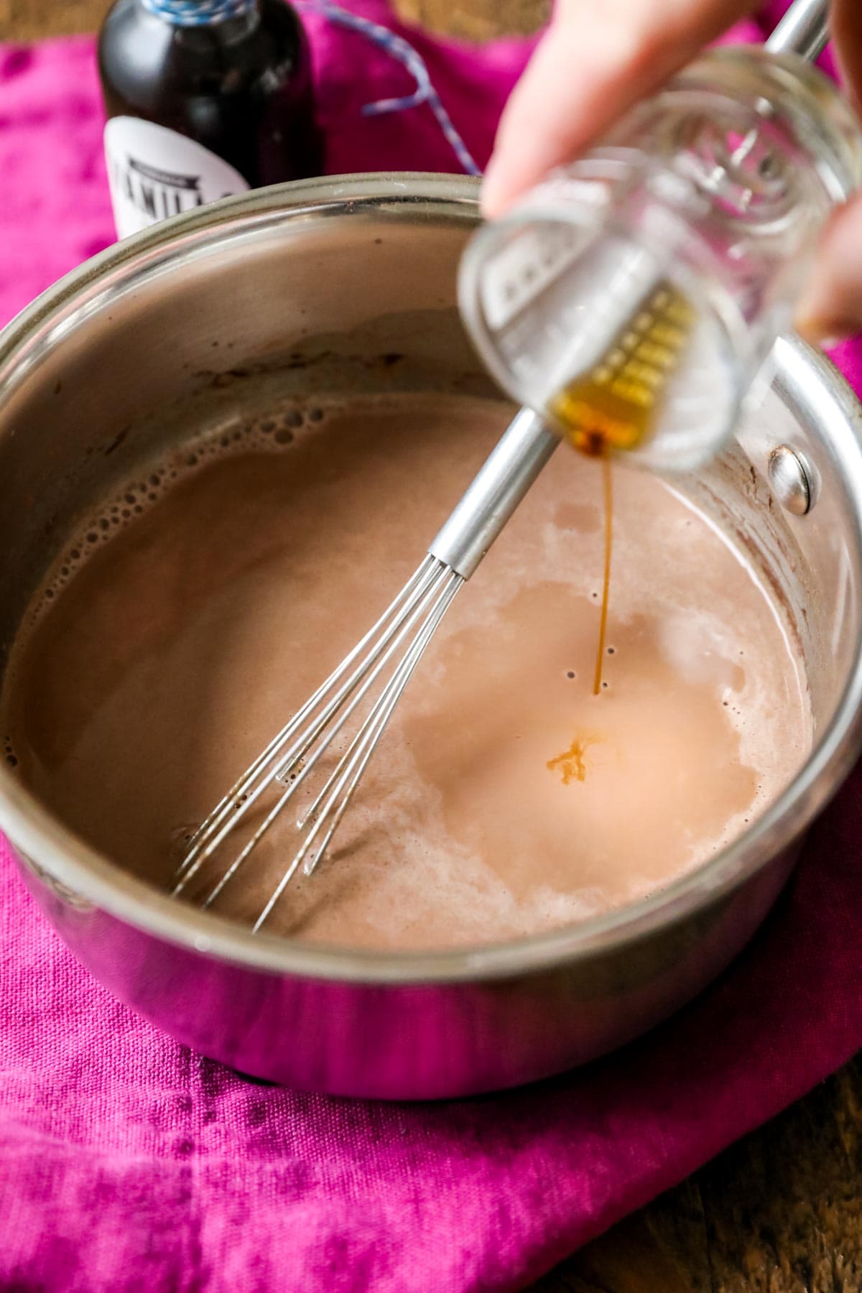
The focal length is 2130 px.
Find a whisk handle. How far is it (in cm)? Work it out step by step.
Location: (494, 493)
Endpoints: (449, 565), (540, 418)
Span in the image = √((540 − 449)² + (565 − 418)²) = 173 px
Actual span ≈ 3.8 cm
Distance from the camera = focal length × actual span ÷ span in the image = 2130 × 3.8 ÷ 173 = 46.8 cm
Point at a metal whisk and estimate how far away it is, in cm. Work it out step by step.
Location: (371, 674)
Endpoints: (208, 903), (541, 422)
Span in the image = √((541 − 208)² + (903 − 422)²) = 585 px
Actual span ≈ 13.5 cm
Distance from the camera = focal length × actual span ÷ span in the image = 2130 × 13.5 ÷ 585 = 49.2 cm
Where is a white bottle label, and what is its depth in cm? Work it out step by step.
Location: (160, 174)
Endpoints: (108, 164), (247, 187)
Span in the image = √((247 − 108)² + (187 − 164)²) = 141 px
Actual span ≈ 3.7 cm
Distance from the camera = focal length × actual span ÷ span in the image = 2130 × 3.7 ÷ 141 = 55.9 cm
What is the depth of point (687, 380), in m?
0.40
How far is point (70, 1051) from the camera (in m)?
0.47
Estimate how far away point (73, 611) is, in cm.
53.9
